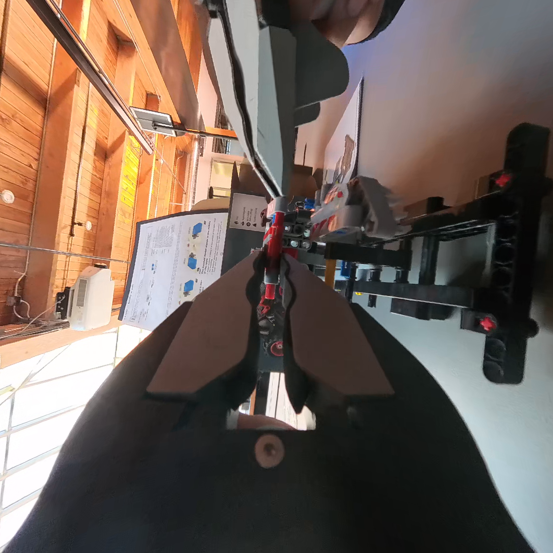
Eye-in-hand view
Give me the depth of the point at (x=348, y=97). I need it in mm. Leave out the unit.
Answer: 322
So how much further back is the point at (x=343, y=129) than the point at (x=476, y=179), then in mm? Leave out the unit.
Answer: 202
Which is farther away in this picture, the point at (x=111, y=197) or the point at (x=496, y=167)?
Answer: point at (x=111, y=197)
